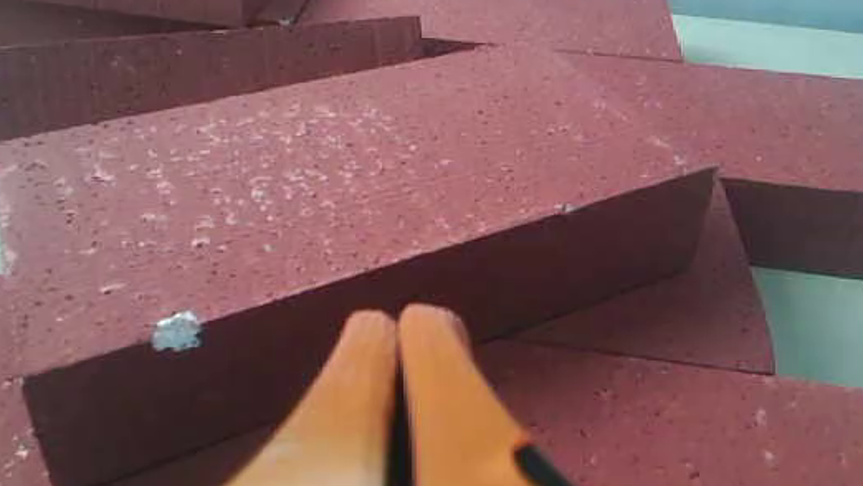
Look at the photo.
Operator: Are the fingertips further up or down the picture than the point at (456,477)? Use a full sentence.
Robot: The fingertips are further up in the picture.
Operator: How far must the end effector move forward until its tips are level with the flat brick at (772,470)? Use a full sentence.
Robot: For the fingertips to be even with the flat brick at (772,470), the arm must advance 10 centimetres.
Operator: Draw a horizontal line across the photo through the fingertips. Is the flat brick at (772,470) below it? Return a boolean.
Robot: True.
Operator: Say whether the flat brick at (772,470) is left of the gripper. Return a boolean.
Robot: False
